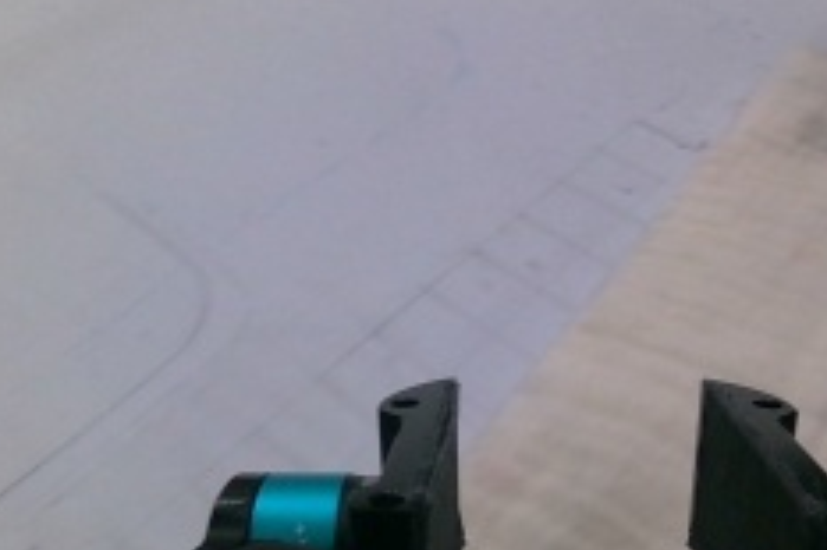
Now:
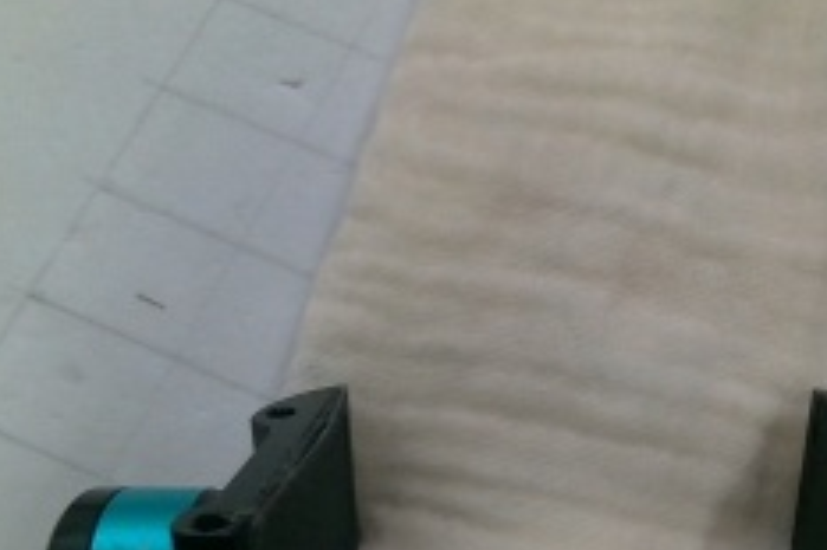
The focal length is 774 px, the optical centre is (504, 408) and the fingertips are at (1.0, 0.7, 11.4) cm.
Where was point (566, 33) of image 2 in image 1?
[778, 181]
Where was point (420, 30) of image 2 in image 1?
[699, 169]
